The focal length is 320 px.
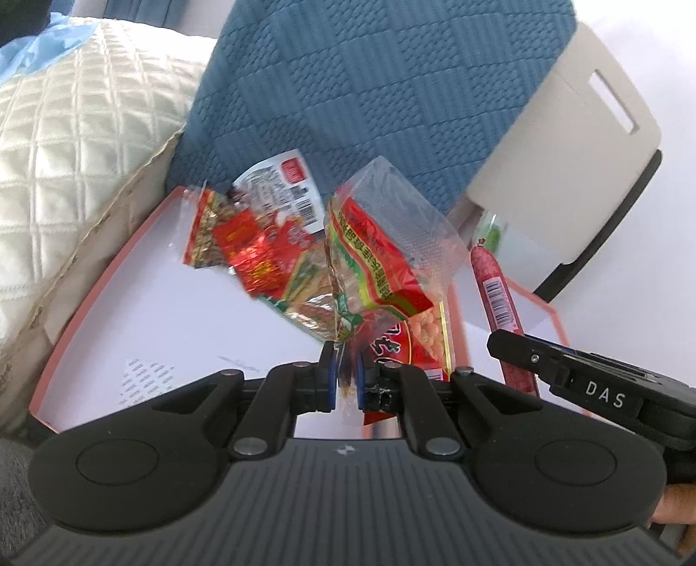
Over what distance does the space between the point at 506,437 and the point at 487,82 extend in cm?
36.6

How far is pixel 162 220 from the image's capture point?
0.36 meters

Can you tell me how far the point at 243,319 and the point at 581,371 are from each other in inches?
12.57

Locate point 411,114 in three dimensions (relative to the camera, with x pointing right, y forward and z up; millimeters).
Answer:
(70, 328, 189)

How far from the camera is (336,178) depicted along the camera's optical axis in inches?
15.52

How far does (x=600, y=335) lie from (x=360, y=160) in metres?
0.64

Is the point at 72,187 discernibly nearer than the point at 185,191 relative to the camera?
Yes

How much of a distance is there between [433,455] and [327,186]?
0.38 m

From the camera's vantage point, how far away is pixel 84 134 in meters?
0.20

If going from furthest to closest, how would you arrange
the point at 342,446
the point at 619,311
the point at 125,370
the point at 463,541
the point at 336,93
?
the point at 619,311 → the point at 336,93 → the point at 125,370 → the point at 342,446 → the point at 463,541

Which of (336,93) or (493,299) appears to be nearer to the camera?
(493,299)

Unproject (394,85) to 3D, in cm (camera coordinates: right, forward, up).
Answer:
(4.9, 30.5, 21.4)

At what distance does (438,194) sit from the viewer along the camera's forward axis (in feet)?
1.28

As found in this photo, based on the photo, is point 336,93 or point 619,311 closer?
point 336,93

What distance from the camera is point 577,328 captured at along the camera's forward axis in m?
0.65

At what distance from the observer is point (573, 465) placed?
4.8 centimetres

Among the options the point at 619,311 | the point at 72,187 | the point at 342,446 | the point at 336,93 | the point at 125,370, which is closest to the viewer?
the point at 342,446

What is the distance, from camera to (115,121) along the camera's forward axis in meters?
0.24

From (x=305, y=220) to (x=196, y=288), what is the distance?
0.522 ft

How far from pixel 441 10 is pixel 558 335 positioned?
531 mm

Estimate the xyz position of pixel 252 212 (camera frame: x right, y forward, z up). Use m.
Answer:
(-0.114, 0.377, 0.087)

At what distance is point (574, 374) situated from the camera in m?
0.14

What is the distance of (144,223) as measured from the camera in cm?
32.4
